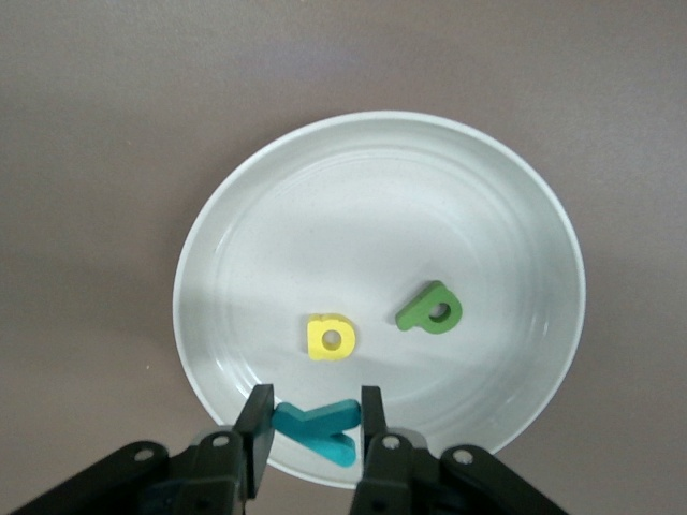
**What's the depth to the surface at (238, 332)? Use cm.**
approximately 21.9 cm

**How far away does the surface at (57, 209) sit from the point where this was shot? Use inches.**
approximately 8.2 in

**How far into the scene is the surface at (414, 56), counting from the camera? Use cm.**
approximately 19.0 cm

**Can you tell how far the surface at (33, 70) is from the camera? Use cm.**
approximately 18.9 cm

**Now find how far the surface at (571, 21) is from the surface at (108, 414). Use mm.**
approximately 319 mm

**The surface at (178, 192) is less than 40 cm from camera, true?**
yes

